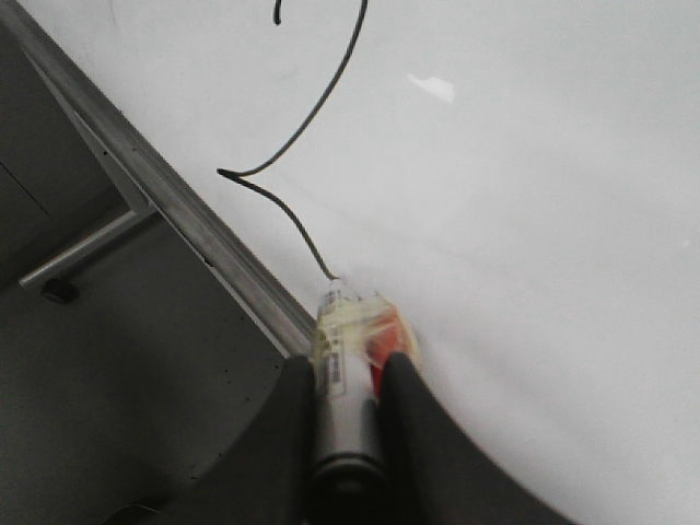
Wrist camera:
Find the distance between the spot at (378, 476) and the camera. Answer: 0.083 meters from the camera.
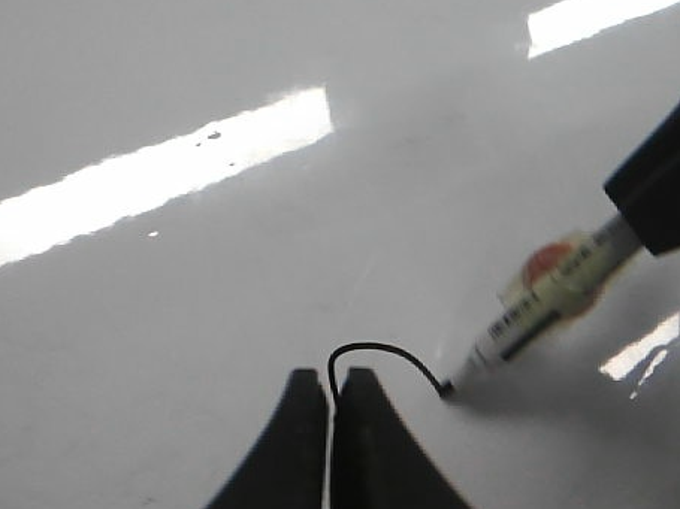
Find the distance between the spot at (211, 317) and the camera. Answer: 0.285 meters from the camera.
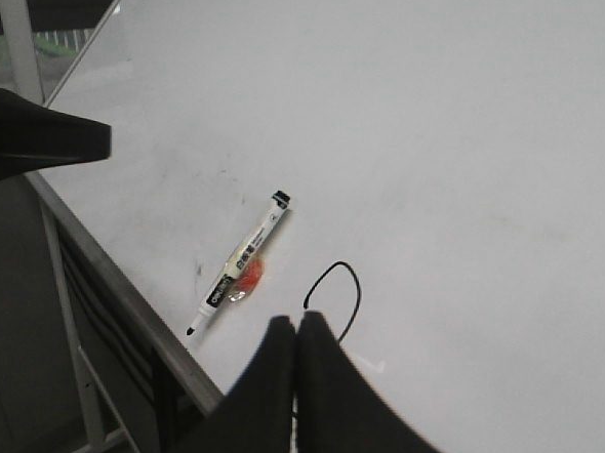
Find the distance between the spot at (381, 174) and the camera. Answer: 0.376 meters from the camera.
